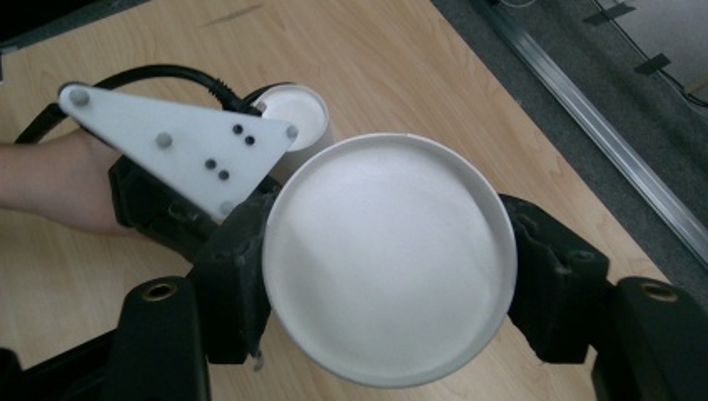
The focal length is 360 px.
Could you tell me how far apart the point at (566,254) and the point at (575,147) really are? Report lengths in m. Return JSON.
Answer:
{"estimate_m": 1.327}
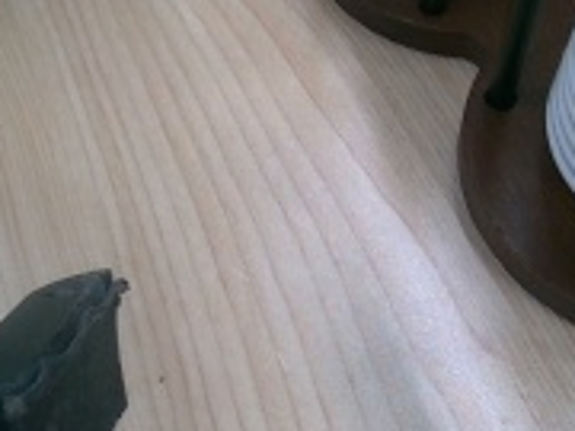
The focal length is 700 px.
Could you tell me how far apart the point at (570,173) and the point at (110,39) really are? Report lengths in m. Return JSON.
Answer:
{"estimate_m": 0.147}
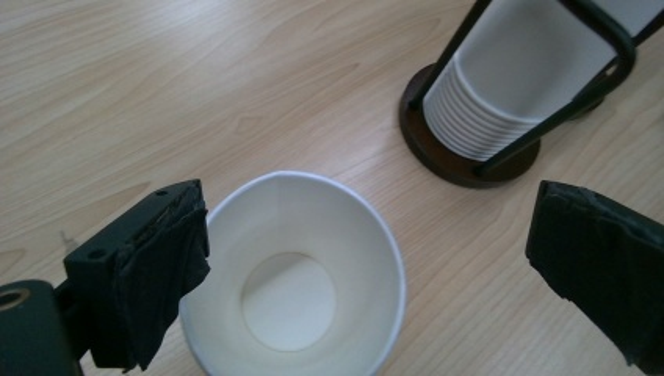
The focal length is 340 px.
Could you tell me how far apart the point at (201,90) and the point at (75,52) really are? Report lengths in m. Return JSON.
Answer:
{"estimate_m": 0.093}
